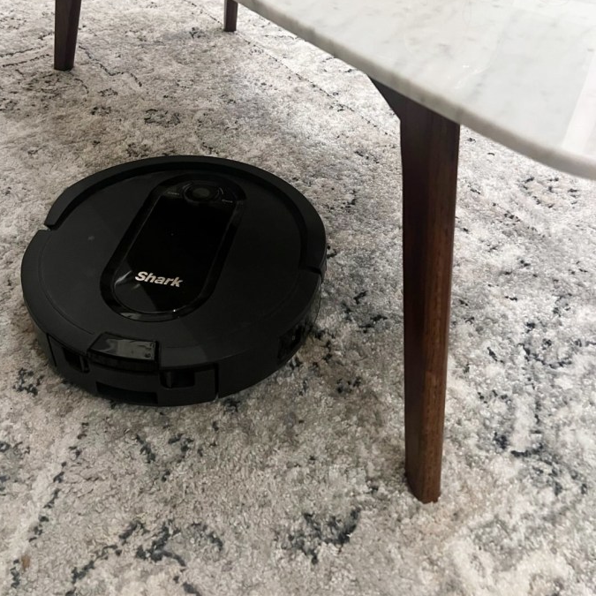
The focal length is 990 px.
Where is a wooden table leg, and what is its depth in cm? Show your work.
Pixel: (426, 281)
Edges: (426, 108), (426, 500)
Apparent size = 500 − 108 = 392 px
Physical size ≈ 33.9 cm
Distance from the camera = focal length × physical size / apparent size = 990 × 33.9 / 392 = 85.6 cm
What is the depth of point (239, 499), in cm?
94.1
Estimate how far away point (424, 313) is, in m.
0.867
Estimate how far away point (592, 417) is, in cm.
101.2
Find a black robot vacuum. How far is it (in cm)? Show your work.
Pixel: (175, 278)
Edges: (26, 305), (323, 252)
Apparent size = √((323 − 26)² + (305 − 252)²) = 302 px
Physical size ≈ 32.0 cm
Distance from the camera = focal length × physical size / apparent size = 990 × 32.0 / 302 = 104.9 cm
